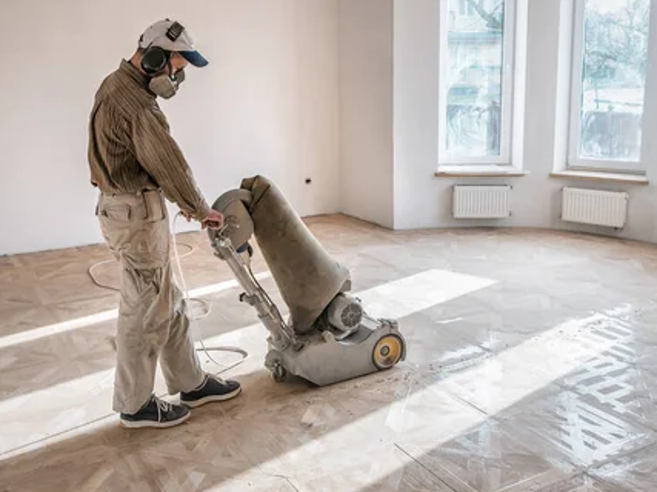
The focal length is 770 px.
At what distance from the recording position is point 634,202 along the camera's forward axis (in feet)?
19.7

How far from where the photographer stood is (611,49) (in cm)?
609

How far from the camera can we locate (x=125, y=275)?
9.56 ft

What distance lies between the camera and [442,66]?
6.49m

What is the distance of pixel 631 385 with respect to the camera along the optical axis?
11.3 feet

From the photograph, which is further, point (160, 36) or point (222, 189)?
point (222, 189)

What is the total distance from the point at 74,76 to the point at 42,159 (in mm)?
705

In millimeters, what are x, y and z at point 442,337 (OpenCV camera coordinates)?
(587, 474, 4038)

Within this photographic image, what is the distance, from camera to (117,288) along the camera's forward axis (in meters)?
4.98

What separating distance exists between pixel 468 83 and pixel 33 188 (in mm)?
3673

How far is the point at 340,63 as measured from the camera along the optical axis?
699 cm

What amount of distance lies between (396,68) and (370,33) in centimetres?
47

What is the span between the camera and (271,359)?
136 inches

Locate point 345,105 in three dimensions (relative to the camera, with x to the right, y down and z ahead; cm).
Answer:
(15, -128, 700)

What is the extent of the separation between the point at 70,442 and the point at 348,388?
1.20 meters

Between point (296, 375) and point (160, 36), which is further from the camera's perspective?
point (296, 375)

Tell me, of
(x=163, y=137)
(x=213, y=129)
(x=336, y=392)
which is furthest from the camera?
(x=213, y=129)

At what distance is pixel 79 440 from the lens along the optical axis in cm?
299

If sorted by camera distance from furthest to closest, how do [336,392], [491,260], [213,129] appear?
[213,129] > [491,260] > [336,392]

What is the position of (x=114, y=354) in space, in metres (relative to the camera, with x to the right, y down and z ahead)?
(-1.09, 0.55, 3.86)

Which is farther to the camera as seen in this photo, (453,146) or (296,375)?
(453,146)

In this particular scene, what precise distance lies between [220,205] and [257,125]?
12.3 feet

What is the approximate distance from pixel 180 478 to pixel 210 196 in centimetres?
425
